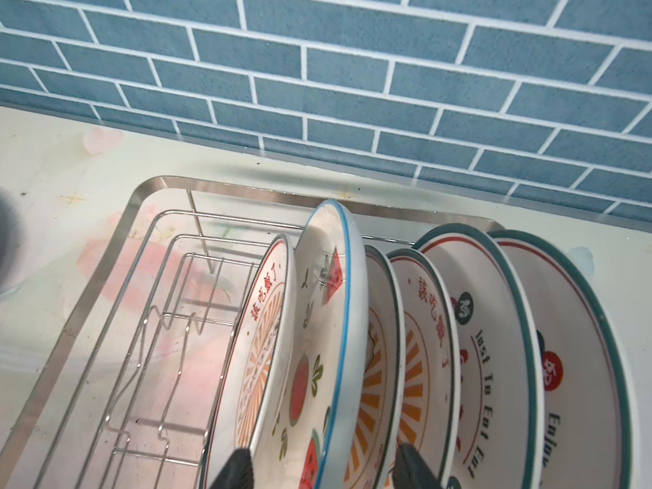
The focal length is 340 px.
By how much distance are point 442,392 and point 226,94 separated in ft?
1.340

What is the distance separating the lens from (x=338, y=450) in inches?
4.48

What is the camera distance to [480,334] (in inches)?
6.80

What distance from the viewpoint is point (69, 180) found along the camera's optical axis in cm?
42.8

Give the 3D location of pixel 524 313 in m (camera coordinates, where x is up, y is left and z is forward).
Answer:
(-0.026, -0.078, 0.135)

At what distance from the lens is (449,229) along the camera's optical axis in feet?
0.706

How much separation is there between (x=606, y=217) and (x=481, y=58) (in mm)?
277

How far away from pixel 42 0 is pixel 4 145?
0.184 meters

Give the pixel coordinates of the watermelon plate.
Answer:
[327,328]

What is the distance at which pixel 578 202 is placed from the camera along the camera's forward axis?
1.501ft

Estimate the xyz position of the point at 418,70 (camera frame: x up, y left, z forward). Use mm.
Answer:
(166, -95, 366)

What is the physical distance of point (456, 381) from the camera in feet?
0.489

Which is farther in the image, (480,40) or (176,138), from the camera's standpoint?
(176,138)

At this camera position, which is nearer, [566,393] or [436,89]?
[566,393]

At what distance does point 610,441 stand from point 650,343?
325 millimetres

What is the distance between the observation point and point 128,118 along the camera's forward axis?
0.501 metres

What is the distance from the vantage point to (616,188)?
42.9 centimetres

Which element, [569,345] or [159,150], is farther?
[159,150]
